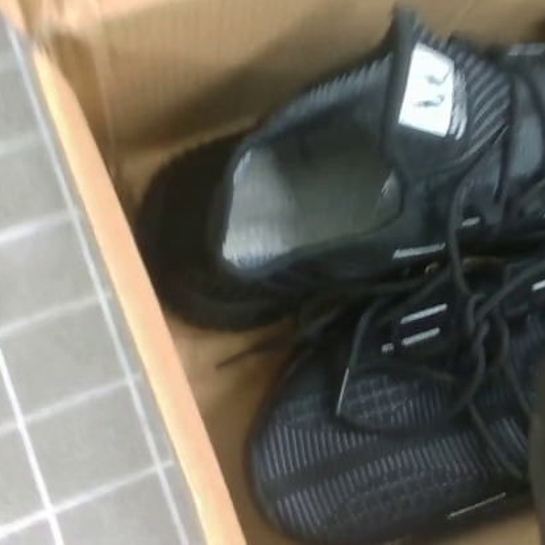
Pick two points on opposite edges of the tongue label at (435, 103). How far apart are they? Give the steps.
Actual size ≈ 2.9 cm
Opposite edges: (430, 133), (445, 56)
Size in pixels = sqrt((445 - 430)^2 + (133 - 56)^2) = 78 px
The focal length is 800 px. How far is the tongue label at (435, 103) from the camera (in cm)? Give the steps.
Distance from the camera = focal length * actual size / size in pixels = 800 * 2.9 / 78 = 29.7 cm
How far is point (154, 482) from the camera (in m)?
0.35
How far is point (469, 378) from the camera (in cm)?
32.3
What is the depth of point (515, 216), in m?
0.34
